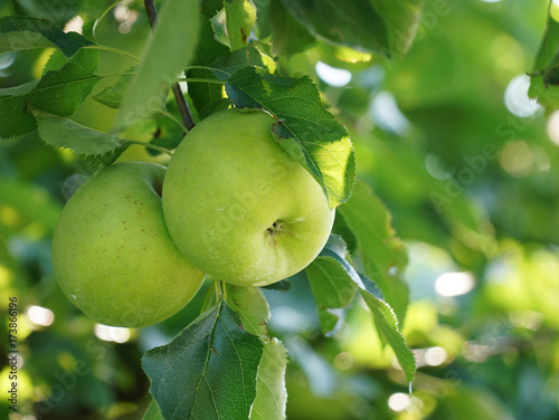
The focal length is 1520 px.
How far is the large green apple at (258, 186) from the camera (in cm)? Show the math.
Endpoints: (192, 128), (293, 275)
Actual span ≈ 7.2 cm
Span in the image = √((293 - 192)² + (275 - 128)²) = 178 px
Depth = focal length × actual span / span in the image = 1520 × 7.2 / 178 = 61.5 cm
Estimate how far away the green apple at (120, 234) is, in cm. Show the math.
Endpoints: (128, 161), (128, 328)
Actual span ≈ 7.0 cm
Span in the image = 328 - 161 = 167 px
Depth = focal length × actual span / span in the image = 1520 × 7.0 / 167 = 63.7 cm
